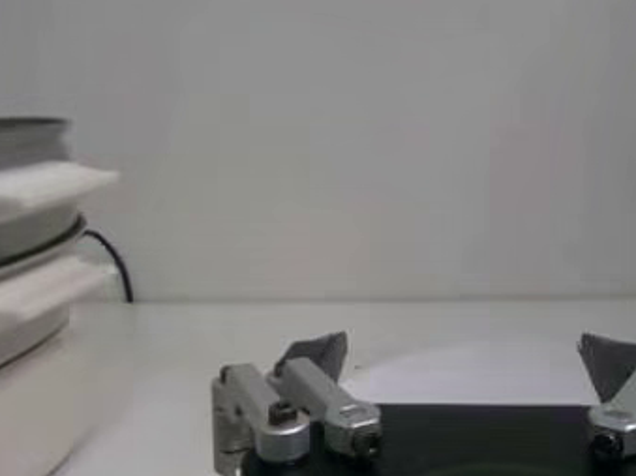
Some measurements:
The difference in camera distance, point column 383, row 328 minus point column 124, row 433, is 0.126 meters.
The estimated depth of point column 580, row 143 from the camera is 0.586 meters.
The range from the camera to point column 336, row 137 is 0.643 meters.
The camera sees point column 411, row 182 at a depth of 0.639 meters.
Along the camera's viewing axis, point column 34, row 460 is 0.425 meters out.
Point column 351, row 422 is at a depth of 0.148 meters.
